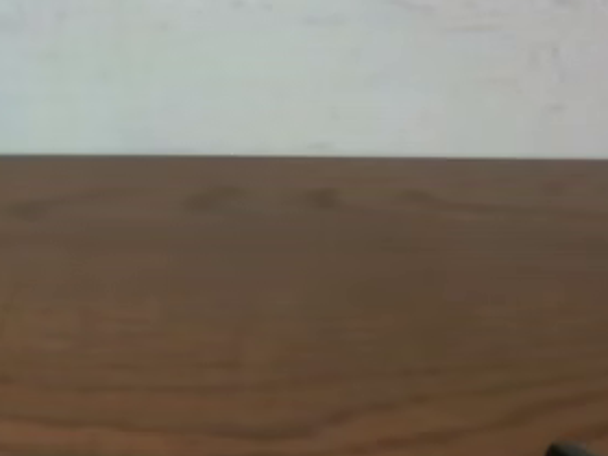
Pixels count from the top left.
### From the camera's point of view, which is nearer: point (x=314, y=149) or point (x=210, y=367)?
Point (x=210, y=367) is in front.

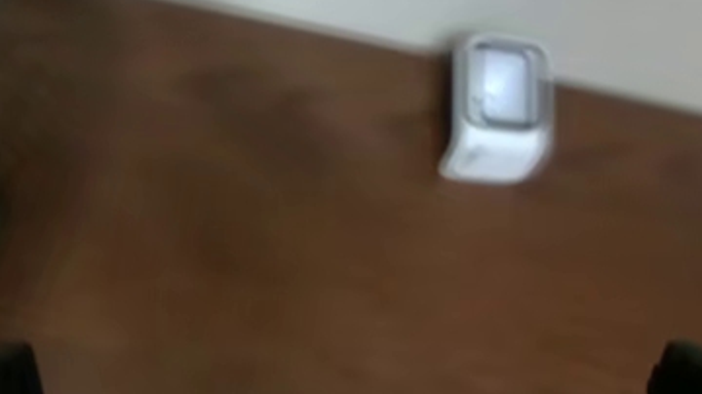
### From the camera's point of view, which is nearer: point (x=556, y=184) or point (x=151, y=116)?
Point (x=151, y=116) is in front.

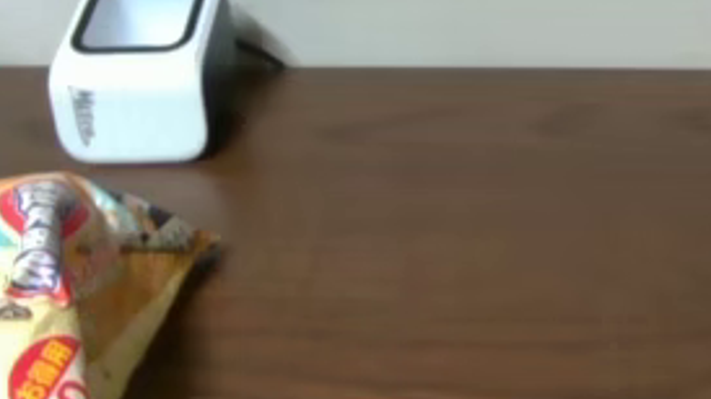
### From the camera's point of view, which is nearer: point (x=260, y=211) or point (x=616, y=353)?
Point (x=616, y=353) is in front.

